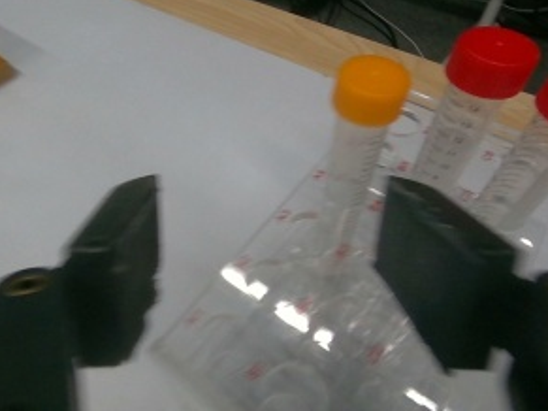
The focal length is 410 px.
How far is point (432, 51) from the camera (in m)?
1.392
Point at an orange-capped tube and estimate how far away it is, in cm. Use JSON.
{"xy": [371, 85], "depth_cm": 11.3}
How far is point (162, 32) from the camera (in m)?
0.361
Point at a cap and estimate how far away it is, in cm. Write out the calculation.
Pixel: (494, 57)
Endpoints: (455, 43), (525, 78)
Apparent span = √((525 - 455)² + (78 - 43)²) = 78 px
Actual span ≈ 2.0 cm
Distance = focal length · actual span / apparent span = 410 · 2.0 / 78 = 10.5 cm
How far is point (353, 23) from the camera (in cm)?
152.6
